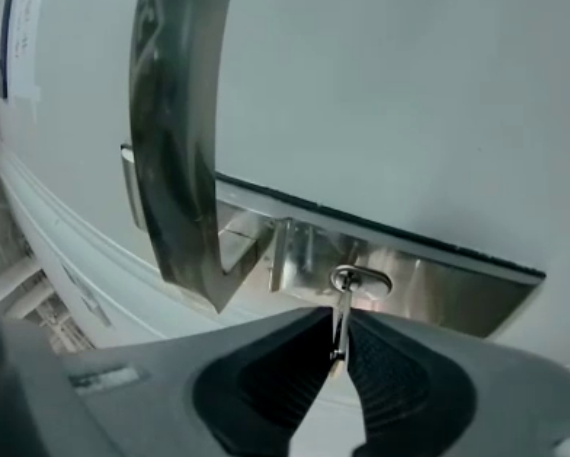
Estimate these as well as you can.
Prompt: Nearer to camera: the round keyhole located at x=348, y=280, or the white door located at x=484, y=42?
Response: The white door is closer.

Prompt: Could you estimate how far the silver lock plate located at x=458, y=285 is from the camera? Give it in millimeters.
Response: Approximately 101 mm.

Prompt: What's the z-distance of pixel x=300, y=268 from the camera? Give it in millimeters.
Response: Its depth is about 132 mm.

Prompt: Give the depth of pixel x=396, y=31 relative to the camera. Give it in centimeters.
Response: The camera is 5.5 cm from pixel x=396, y=31.

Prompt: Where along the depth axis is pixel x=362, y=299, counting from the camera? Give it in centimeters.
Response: It's 13.6 cm away.

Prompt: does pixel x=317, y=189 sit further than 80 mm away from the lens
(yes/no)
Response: Yes.

